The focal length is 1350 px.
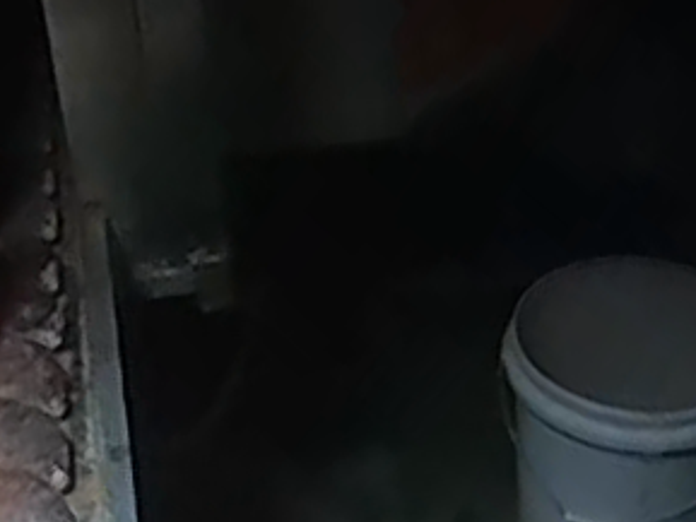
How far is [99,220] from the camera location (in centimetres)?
115.7

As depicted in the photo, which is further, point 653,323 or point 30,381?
point 653,323

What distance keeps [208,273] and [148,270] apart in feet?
0.172

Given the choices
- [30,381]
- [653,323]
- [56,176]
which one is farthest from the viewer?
[653,323]

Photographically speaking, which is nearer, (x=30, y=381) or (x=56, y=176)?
(x=30, y=381)

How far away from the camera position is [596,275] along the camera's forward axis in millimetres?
1623

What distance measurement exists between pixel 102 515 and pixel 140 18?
1.410ft

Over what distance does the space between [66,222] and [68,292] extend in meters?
0.094

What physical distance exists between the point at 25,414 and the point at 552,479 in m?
0.751

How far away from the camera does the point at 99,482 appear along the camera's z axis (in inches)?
36.14

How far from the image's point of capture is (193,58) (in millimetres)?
1177

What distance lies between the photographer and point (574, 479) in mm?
1534

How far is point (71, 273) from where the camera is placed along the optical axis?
43.91 inches

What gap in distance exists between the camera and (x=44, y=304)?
1087 millimetres

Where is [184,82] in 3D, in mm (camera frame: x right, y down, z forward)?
(-143, -156, 1204)

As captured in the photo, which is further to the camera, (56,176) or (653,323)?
(653,323)

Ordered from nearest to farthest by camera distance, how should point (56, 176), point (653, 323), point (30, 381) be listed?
point (30, 381) < point (56, 176) < point (653, 323)

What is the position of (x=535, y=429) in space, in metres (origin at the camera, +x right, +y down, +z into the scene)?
(0.214, 0.193, 1.528)

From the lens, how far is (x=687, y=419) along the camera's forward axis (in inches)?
56.04

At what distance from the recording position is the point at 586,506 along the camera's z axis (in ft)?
5.048

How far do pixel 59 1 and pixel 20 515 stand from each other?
1.357ft

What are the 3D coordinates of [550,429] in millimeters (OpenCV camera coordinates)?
(229, 191, 1511)

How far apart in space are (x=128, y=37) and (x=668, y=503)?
2.583ft
